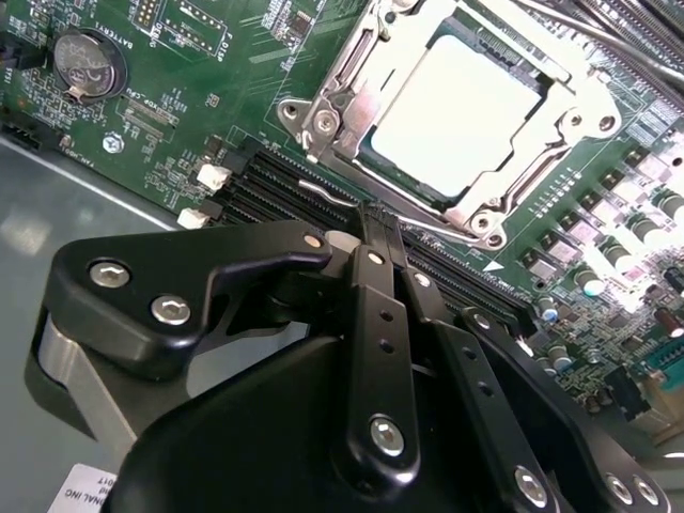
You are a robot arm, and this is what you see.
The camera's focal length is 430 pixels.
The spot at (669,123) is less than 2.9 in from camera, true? no
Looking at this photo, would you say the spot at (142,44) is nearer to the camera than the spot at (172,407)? no
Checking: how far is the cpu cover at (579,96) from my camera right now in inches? 5.4 in
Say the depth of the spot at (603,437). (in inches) 3.5 in
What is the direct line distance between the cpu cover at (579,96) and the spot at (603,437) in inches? 4.1 in
